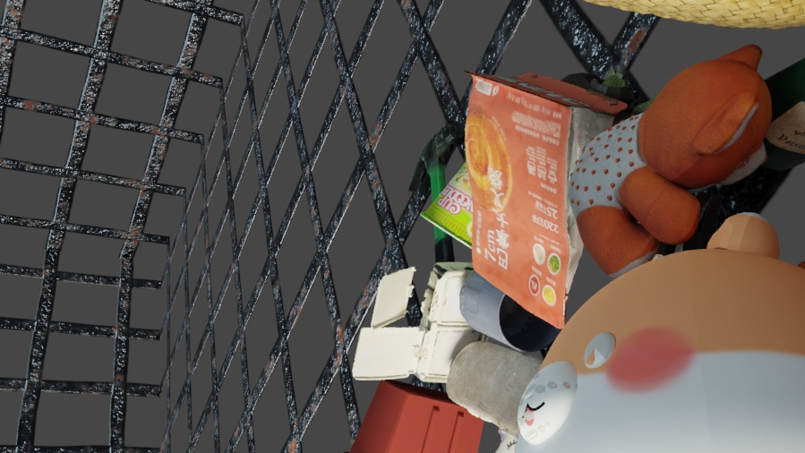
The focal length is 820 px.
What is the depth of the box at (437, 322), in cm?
95.3
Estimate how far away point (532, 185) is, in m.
0.754
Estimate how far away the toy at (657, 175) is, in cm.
60.9
